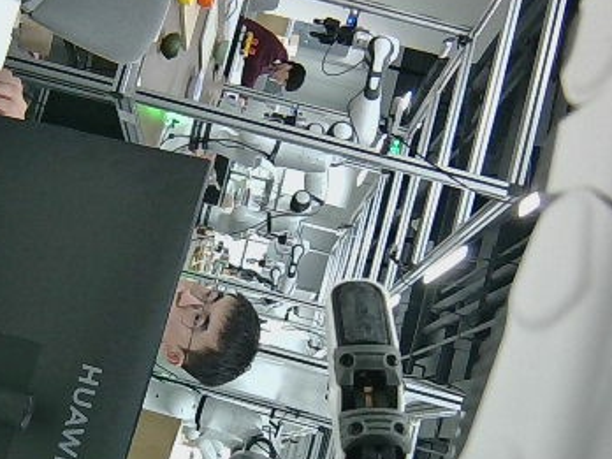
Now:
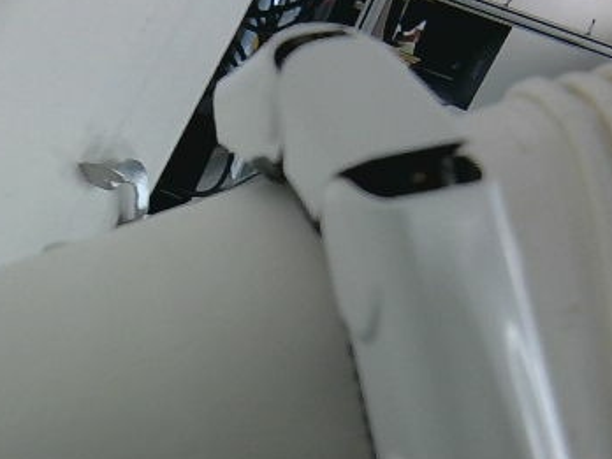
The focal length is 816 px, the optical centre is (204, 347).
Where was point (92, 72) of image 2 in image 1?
out of view
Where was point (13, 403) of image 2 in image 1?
out of view
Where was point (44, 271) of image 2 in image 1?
out of view
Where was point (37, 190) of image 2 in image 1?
out of view
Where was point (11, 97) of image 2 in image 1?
out of view
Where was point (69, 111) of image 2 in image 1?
out of view
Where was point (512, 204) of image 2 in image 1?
out of view
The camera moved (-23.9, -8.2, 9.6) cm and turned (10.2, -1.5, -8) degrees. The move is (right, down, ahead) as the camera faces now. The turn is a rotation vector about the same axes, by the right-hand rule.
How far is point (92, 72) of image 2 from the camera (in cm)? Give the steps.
Match in image 1: out of view, so can't triangulate
Estimated depth ≈ 38.6 cm
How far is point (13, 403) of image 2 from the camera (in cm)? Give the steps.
Match in image 1: out of view, so can't triangulate
Estimated depth ≈ 11.7 cm
